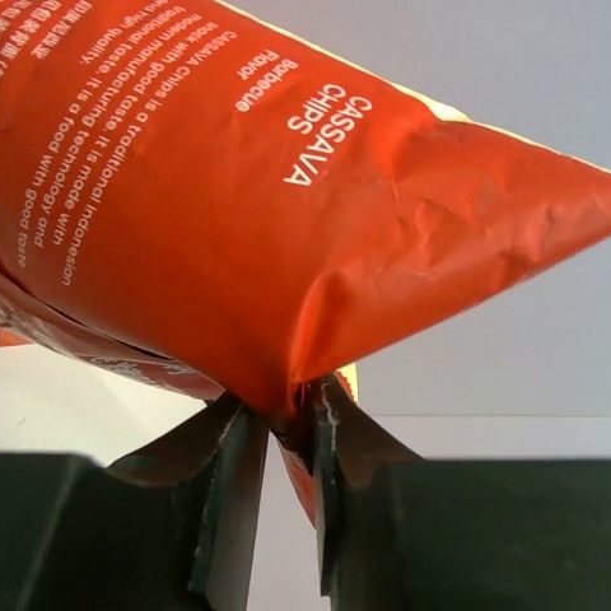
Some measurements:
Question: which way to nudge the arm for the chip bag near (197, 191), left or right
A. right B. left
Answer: B. left

